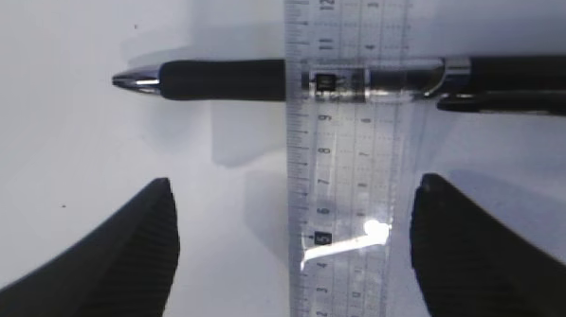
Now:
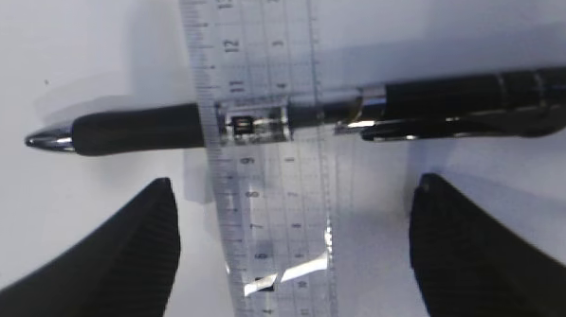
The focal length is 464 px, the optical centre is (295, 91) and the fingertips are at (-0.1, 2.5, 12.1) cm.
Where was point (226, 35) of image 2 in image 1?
out of view
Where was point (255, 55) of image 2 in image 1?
[349, 15]
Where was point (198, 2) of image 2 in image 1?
out of view
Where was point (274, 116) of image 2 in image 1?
[357, 77]
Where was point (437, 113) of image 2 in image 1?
[519, 89]
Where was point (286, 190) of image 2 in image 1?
[358, 149]
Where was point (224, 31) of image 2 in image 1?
out of view
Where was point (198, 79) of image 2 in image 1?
[289, 35]
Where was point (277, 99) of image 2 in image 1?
[362, 61]
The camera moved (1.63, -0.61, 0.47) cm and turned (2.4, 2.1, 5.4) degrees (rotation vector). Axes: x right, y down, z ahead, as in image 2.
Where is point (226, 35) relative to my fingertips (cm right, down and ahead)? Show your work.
In image 1: out of view, so can't triangulate
Estimated depth ≈ 10.5 cm
Right of the camera = (x - centre x) · depth / focal length = (226 - 295) · 10.5 / 464 = -1.6 cm
Down from the camera = (y - centre y) · depth / focal length = (35 - 91) · 10.5 / 464 = -1.3 cm
From the fingertips = (right, down, depth) - fingertips = (-1.6, -1.3, 10.5) - (-0.1, 2.5, 12.1) = (-1.5, -3.8, -1.6) cm
Would the fingertips close on that exact spot? no
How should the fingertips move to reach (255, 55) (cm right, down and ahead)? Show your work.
In image 1: (349, 15)
Lens distortion: small
Without the rotation = (349, 15) rotated by (-2.4, -2.1, -5.4) degrees = (325, 31)
Shift in x = 325 - 255 = 70 px
Pixels from centre = 325 - 295 = 30 px
Depth = (focal length · move right - pixels from centre · move ahead) / shift = (464 · 1.63 - 30 · 0.47) / 70 = (756.32 - 14.1) / 70 = 742.22 / 70 = 10.6 cm
Right of the camera = (x - centre x) · depth / focal length = (255 - 295) · 10.6 / 464 = -0.9 cm
Down from the camera = (y - centre y) · depth / focal length = (55 - 91) · 10.6 / 464 = -0.8 cm
From the fingertips = (right, down, depth) - fingertips = (-0.9, -0.8, 10.6) - (-0.1, 2.5, 12.1) = (-0.8, -3.3, -1.5) cm
Would the fingertips close on that exact spot? no
